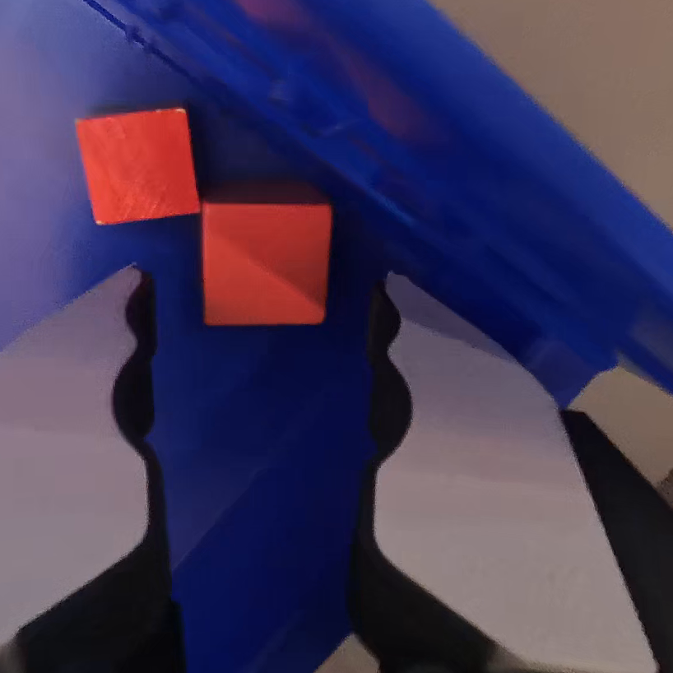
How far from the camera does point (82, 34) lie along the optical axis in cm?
12.8

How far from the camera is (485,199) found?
7.3 centimetres

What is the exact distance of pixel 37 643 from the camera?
0.061 meters

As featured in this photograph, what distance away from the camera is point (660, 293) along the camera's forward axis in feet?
0.216

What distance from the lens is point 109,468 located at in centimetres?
7.8

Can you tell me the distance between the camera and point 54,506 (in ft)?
0.239

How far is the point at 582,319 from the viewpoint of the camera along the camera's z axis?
102 millimetres

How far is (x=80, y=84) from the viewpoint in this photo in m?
0.132

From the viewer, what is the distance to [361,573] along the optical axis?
7.6 centimetres
